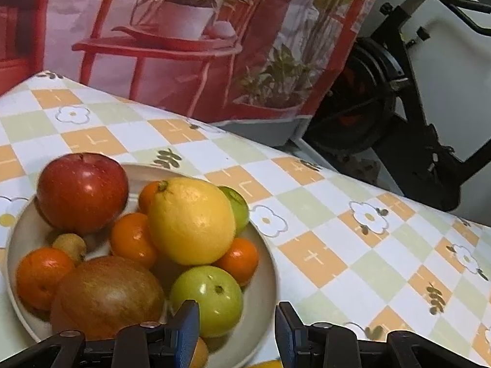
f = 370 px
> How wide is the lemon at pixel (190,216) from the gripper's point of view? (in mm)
Approx. 57 mm
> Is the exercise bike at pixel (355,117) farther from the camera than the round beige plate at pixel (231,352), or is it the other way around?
The exercise bike
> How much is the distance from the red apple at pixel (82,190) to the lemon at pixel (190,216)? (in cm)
Approx. 7.6 cm
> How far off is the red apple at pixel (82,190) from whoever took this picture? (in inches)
Approx. 8.8 in
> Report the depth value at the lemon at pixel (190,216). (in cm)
Approx. 21.6 cm
